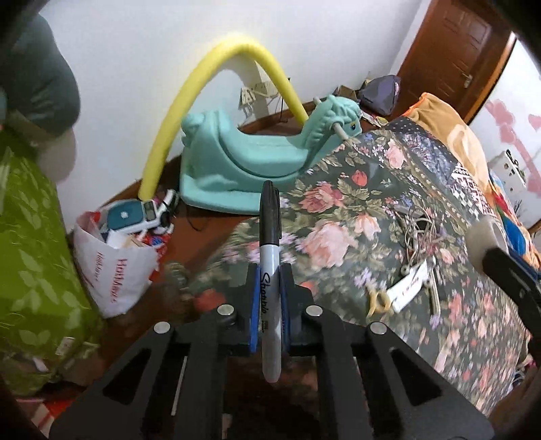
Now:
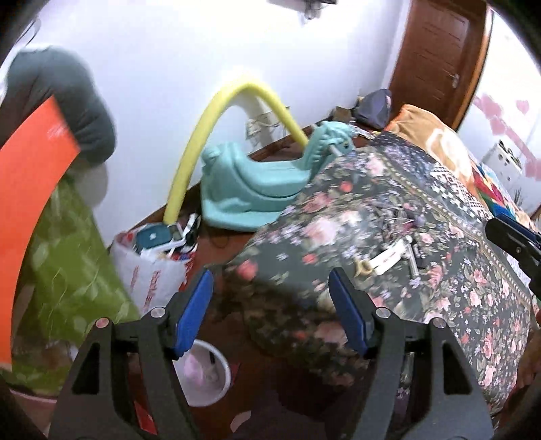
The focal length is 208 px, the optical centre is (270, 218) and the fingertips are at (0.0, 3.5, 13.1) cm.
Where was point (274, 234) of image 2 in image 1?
[254, 248]
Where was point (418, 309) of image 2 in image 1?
[434, 356]
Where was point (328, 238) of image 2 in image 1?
[335, 257]
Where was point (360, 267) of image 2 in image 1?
[375, 301]
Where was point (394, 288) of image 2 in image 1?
[412, 330]
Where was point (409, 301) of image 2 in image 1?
[426, 347]
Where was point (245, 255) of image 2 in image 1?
[210, 279]
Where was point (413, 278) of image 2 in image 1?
[433, 315]
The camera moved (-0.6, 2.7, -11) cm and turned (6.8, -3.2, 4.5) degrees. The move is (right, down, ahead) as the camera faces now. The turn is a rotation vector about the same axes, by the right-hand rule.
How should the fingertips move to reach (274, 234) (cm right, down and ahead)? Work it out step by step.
Match in image 1: (254, 248)
Lens distortion: small
With the camera's turn undone = (254, 248) rotated by (-6.8, 3.2, -4.5) degrees = (269, 274)
Parallax in y = 274 − 234 = 40 px
Pixels from centre = 274 − 218 = 56 px
Depth = (focal length × move down − pixels from centre × move ahead) / parallax = (208 × 2.7 − 56 × (-11)) / 40 = (561.6 − (-616)) / 40 = 1177.6 / 40 = 29.4 cm
Right of the camera = (x − centre x) × depth / focal length = (274 − 270) × 29.4 / 208 = 0.6 cm
Down from the camera = (y − centre y) × depth / focal length = (234 − 218) × 29.4 / 208 = 2.3 cm
Offset = (right, down, depth) − fingertips = (0.6, 2.3, 29.4) − (0.0, 3.5, 13.1) = (0.6, -1.2, 16.3) cm
Would the fingertips close on that exact spot? no
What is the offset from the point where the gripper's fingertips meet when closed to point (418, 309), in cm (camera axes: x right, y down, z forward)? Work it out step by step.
Match in image 1: (434, 356)
Lens distortion: too large to triangulate
Depth by eye ≈ 21.9 cm
Right of the camera ≈ 21.1 cm
Down from the camera ≈ 13.0 cm
Offset = (right, down, depth) − fingertips = (21.1, 13.0, 21.9) − (0.0, 3.5, 13.1) = (21.1, 9.5, 8.8) cm
Would the fingertips close on that exact spot? no
